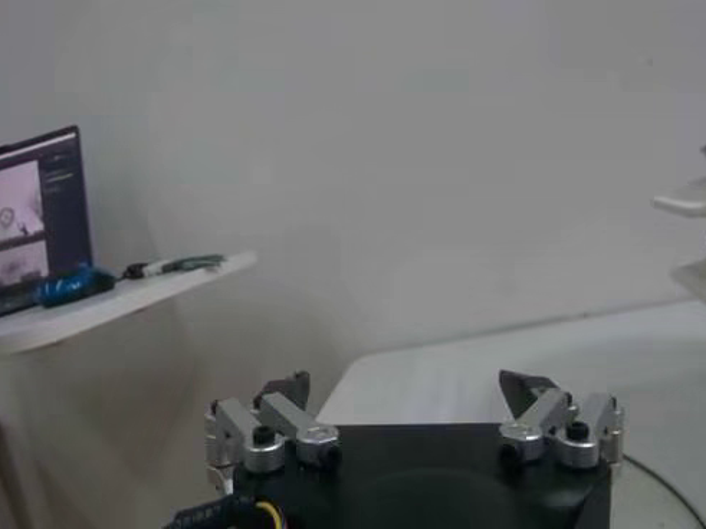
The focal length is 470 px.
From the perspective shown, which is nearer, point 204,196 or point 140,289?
point 140,289

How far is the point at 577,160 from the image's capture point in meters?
0.630

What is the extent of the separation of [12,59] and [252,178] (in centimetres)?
48.7

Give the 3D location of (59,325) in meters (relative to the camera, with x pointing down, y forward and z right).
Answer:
(0.048, 0.385, -0.232)

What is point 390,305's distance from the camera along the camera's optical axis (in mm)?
746

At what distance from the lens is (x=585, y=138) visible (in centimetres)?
62.2

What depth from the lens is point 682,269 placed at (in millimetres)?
349

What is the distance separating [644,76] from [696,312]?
12.23 inches

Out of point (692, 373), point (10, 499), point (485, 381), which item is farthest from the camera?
point (10, 499)

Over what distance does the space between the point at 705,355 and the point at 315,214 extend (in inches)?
21.29

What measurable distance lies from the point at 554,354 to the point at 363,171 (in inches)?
14.70

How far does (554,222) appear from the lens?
655mm

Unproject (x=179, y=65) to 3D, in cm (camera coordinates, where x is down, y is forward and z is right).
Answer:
(-31.6, 76.7, -27.6)

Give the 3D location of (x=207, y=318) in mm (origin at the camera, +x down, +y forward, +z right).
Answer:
(94, 844, -254)

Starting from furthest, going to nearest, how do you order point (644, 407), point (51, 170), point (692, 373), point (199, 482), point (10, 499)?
point (10, 499) → point (199, 482) → point (51, 170) → point (692, 373) → point (644, 407)

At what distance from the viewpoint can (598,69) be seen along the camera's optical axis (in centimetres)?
60.0

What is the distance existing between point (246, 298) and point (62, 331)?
0.433m

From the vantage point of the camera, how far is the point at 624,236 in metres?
0.632

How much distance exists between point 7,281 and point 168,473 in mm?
459

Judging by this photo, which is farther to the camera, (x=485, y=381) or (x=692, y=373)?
(x=485, y=381)

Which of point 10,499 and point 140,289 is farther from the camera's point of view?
point 10,499

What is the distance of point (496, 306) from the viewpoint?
700mm

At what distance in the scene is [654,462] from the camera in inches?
13.37
